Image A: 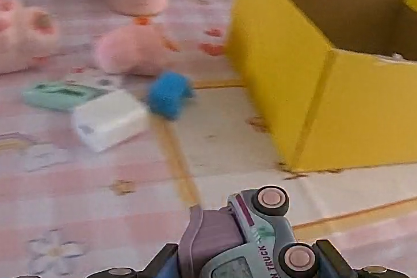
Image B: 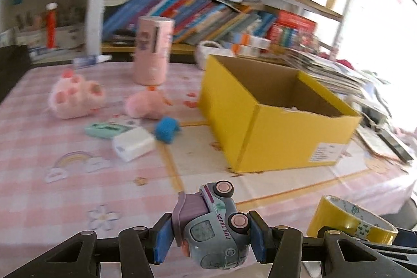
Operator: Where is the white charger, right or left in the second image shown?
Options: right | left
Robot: left
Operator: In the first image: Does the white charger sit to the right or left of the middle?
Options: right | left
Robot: left
